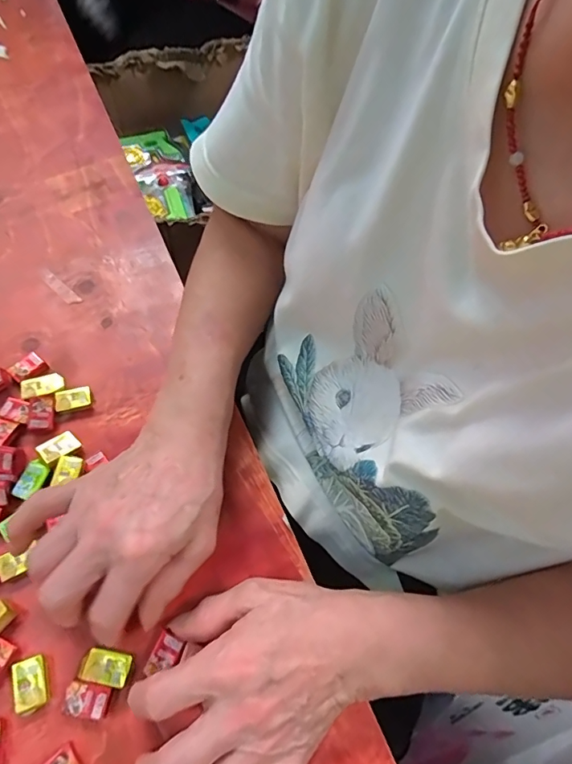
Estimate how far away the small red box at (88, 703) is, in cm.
26.2
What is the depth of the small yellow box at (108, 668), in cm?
27.0
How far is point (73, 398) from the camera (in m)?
0.345
